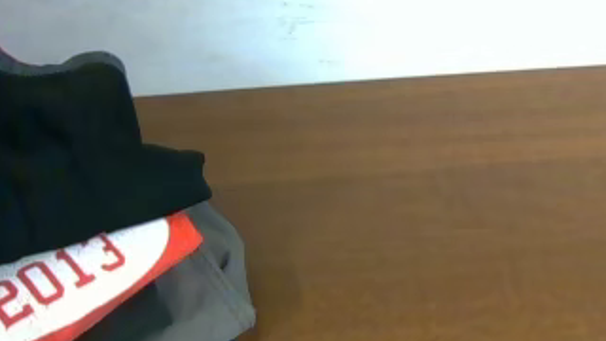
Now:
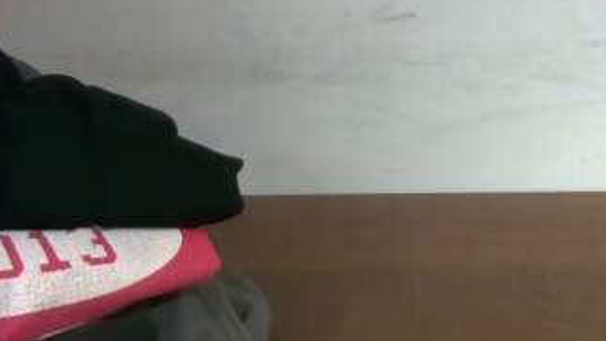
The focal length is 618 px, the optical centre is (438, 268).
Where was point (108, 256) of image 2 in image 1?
[119, 260]
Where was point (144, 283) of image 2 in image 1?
[150, 273]
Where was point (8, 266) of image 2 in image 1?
[53, 290]
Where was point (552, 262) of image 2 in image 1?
[473, 161]
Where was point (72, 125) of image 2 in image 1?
[63, 162]
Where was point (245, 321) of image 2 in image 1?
[226, 270]
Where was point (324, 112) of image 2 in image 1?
[256, 13]
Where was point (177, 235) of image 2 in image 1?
[164, 225]
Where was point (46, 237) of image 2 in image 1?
[70, 256]
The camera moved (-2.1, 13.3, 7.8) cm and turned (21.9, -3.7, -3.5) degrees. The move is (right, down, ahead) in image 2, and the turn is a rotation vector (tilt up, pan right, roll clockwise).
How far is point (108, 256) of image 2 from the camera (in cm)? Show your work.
Match in image 1: (119, 260)
Lens distortion: small
Corrected for the turn = (119, 260) rotated by (-21.9, 3.7, 3.5) degrees = (143, 484)
Disparity in y = 484 − 256 = 228 px
Pixels from centre = 484 − 268 = 216 px
Depth = (focal length × move down − pixels from centre × move ahead) ÷ disparity = (618 × 13.3 − 216 × 7.8) ÷ 228 = (8219.4 − 1684.8) ÷ 228 = 6534.6 ÷ 228 = 28.7 cm
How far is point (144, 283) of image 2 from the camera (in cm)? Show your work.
Match in image 1: (150, 273)
Lens distortion: small
Corrected for the turn = (150, 273) rotated by (-21.9, 3.7, 3.5) degrees = (171, 500)
Disparity in y = 500 − 283 = 217 px
Pixels from centre = 500 − 268 = 232 px
Depth = (focal length × move down − pixels from centre × move ahead) ÷ disparity = (618 × 13.3 − 232 × 7.8) ÷ 217 = (8219.4 − 1809.6) ÷ 217 = 6409.8 ÷ 217 = 29.5 cm
